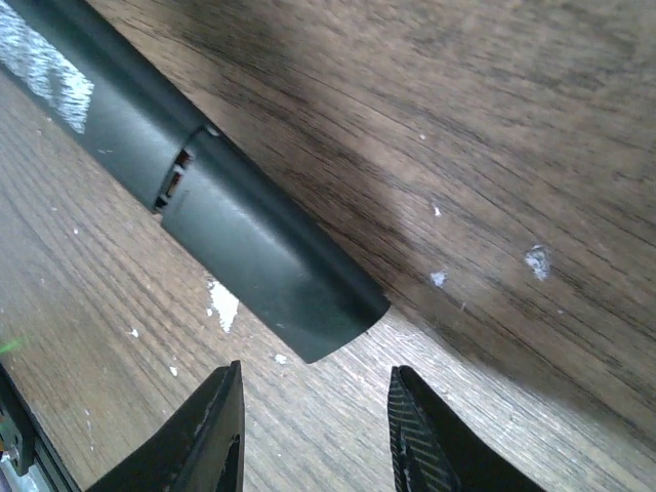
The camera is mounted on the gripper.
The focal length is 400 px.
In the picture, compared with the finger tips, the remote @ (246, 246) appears higher.
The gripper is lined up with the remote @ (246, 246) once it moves 23 mm left and 27 mm up.
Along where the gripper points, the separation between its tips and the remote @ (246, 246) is 23 mm.
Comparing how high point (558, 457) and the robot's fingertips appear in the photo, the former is lower.
